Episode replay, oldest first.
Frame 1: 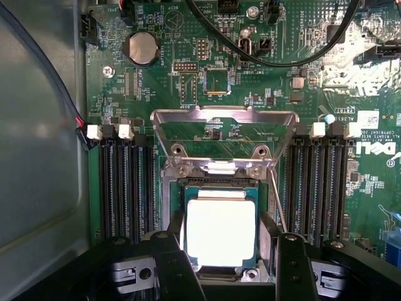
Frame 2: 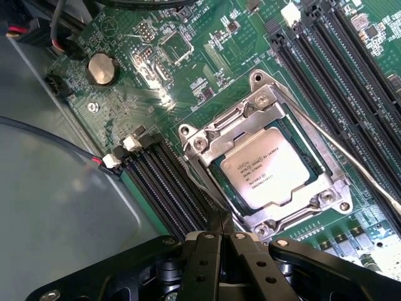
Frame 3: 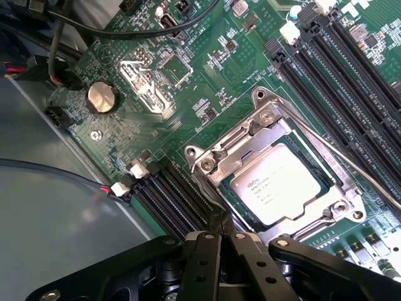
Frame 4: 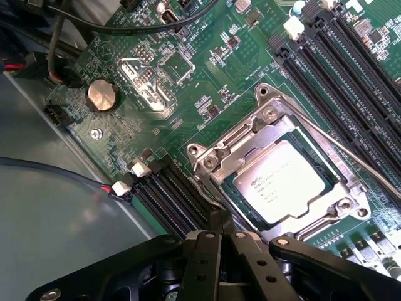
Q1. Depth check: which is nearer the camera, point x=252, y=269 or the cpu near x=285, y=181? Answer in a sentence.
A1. Point x=252, y=269 is in front.

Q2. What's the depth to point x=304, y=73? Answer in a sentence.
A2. Point x=304, y=73 sits about 0.13 metres away.

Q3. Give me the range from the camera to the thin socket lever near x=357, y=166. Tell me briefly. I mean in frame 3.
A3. 0.13 metres or so.

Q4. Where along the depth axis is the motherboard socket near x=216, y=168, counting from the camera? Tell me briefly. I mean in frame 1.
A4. 0.16 metres, roughly.

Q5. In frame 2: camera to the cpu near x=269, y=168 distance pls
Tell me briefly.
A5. About 0.15 metres.

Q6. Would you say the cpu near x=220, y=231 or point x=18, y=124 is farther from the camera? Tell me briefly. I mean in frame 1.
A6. the cpu near x=220, y=231

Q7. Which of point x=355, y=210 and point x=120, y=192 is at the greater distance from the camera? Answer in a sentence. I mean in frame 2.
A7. Point x=120, y=192 lies farther out.

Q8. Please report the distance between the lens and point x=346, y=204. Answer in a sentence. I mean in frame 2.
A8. It's roughly 0.15 metres from the lens.

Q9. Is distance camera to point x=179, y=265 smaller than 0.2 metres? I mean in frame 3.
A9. Yes.

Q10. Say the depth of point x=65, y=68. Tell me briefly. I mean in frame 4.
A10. About 0.15 metres from the camera.

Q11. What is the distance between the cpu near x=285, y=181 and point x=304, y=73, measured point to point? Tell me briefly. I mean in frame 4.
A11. About 0.06 metres apart.

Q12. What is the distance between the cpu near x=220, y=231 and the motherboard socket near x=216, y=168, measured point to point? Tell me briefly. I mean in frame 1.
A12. ~0.04 metres

